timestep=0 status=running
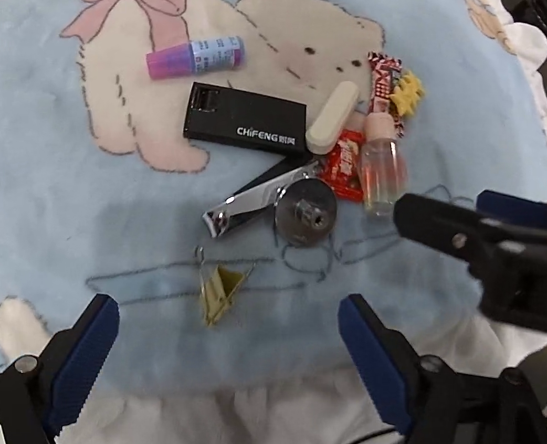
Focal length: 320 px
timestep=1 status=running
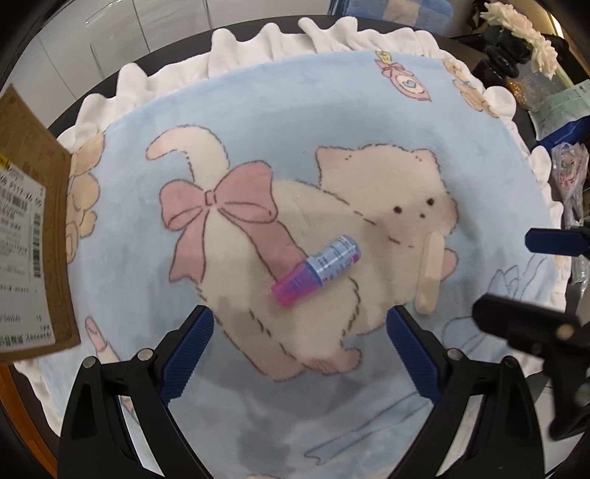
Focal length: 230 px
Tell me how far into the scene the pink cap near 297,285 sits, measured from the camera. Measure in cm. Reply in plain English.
Relative to the camera, the pink cap near 297,285 sits at a depth of 12.6 cm.
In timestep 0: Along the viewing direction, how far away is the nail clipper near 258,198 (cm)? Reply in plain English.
From where the picture was taken, the nail clipper near 258,198 is about 16.9 cm away.
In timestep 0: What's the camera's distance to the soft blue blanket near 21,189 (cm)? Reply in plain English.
Relative to the camera, the soft blue blanket near 21,189 sits at a depth of 13.5 cm.
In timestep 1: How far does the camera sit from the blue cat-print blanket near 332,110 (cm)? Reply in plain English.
Looking through the camera, the blue cat-print blanket near 332,110 is about 17.3 cm away.
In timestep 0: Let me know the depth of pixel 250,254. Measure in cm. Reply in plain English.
Relative to the camera, pixel 250,254 sits at a depth of 16.8 cm.
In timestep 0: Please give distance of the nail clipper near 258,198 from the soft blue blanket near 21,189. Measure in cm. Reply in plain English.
The Euclidean distance from the nail clipper near 258,198 to the soft blue blanket near 21,189 measures 13.2 cm.
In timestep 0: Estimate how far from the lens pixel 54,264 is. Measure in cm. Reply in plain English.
The distance between the lens and pixel 54,264 is 13.7 cm.
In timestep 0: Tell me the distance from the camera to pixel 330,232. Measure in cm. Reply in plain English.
From the look of it, pixel 330,232 is 18.2 cm from the camera.
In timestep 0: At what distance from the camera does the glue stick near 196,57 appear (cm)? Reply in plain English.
Seen from the camera, the glue stick near 196,57 lies at a depth of 15.8 cm.
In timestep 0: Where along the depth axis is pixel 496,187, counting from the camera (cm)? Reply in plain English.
The camera depth at pixel 496,187 is 23.7 cm.
